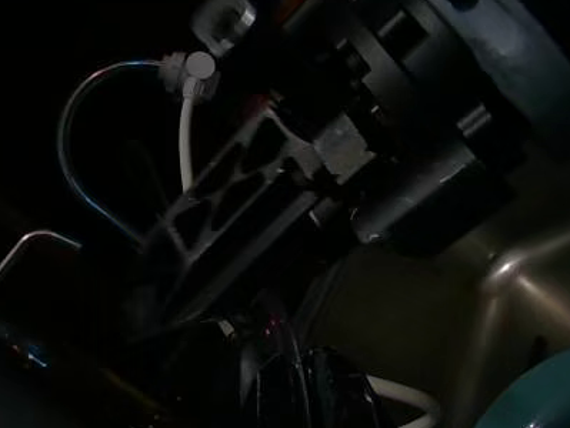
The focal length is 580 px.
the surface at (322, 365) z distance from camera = 4in.
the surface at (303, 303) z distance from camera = 22in.
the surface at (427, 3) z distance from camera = 4in.
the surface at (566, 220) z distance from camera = 24in.
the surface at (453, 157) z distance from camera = 4in.
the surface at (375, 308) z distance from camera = 22in.
